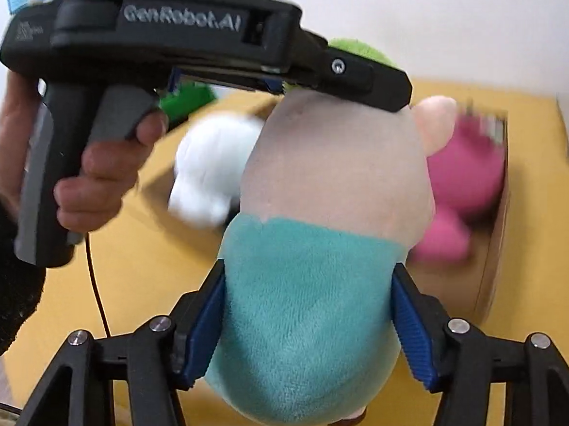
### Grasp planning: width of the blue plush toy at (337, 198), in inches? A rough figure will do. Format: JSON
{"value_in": 3}

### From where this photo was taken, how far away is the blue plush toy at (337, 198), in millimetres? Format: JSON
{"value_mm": 113}

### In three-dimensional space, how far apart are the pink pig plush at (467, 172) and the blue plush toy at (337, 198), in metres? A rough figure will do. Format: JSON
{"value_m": 0.22}

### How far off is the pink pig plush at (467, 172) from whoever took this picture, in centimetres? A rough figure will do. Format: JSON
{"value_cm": 27}

